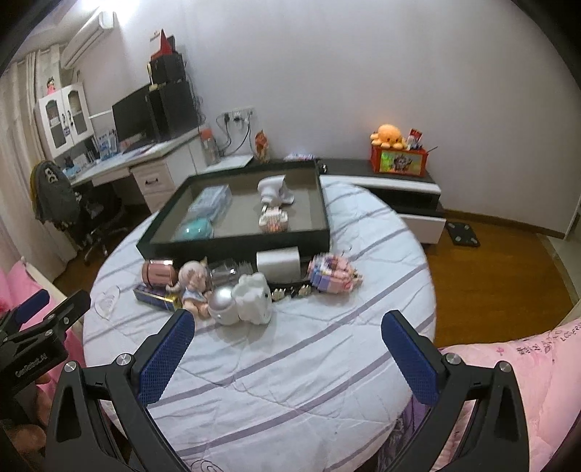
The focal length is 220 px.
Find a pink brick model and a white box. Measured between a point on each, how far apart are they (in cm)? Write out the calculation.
Pink brick model: pixel (334, 273), depth ~ 23.5 cm
White box: pixel (277, 261), depth ~ 25.2 cm
Offset in the image plane ~ 6.2 cm
Depth offset = 25.2 - 23.5 = 1.7 cm
Straight-line distance = sqrt(offset in the image plane**2 + depth offset**2) = sqrt(6.2**2 + 1.7**2) = 6.4 cm
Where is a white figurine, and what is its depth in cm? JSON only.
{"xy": [254, 296], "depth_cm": 20.4}
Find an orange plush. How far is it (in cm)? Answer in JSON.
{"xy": [388, 134], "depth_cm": 100.2}
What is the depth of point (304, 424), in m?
0.147
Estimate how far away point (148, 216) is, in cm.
189.3
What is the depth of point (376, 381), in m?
0.165
